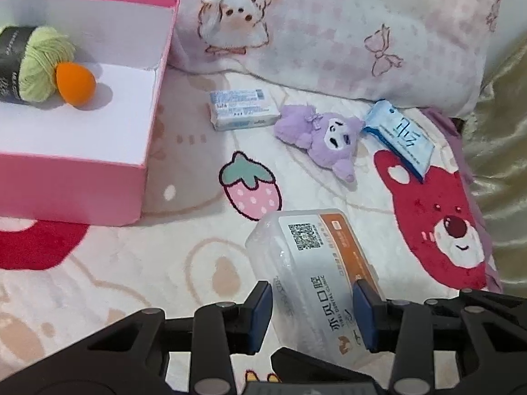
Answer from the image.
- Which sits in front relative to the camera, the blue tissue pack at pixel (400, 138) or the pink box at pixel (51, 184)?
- The pink box
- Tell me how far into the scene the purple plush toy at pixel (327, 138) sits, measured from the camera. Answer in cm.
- 39 cm
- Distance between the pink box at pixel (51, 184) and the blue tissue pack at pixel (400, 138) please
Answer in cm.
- 43 cm
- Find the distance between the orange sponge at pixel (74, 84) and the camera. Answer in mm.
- 266 mm
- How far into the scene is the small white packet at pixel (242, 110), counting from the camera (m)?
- 0.37 m
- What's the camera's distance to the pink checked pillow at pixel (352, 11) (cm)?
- 39 cm
